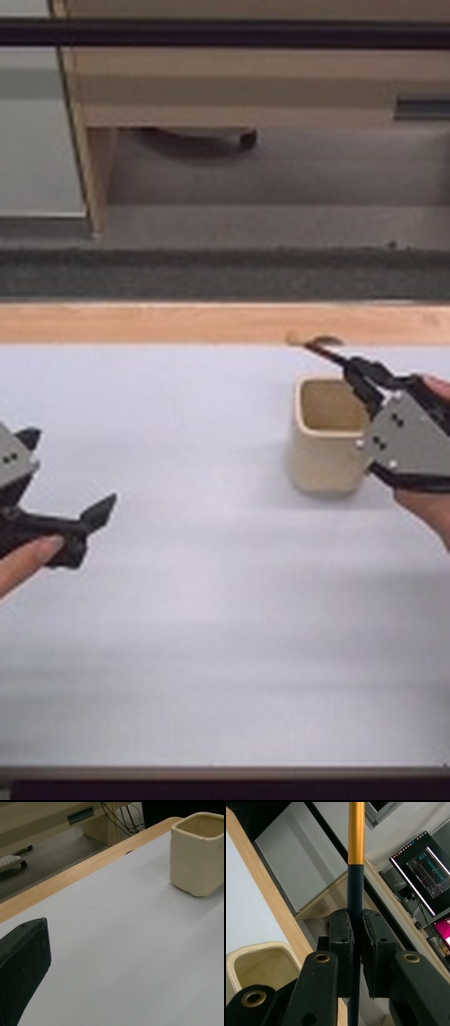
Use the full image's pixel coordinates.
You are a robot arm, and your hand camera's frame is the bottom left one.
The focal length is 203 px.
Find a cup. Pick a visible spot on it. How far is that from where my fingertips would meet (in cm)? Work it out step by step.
Where the fingertips would meet: at (136, 927), depth: about 11.4 cm
Cup: at (203, 851), depth: about 27.7 cm
Forward = object depth - fingertip depth = 27.7 - 11.4 = 16.3 cm
Right of the fingertips: about 10.6 cm
Down from the fingertips: about -9.3 cm
Straight-line distance = sqrt(forward^2 + right^2 + down^2) = sqrt(16.3^2 + 10.6^2 + (-9.3)^2) = 21.6 cm
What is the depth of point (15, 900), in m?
0.440
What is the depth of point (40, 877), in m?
1.526
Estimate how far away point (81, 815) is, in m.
1.397
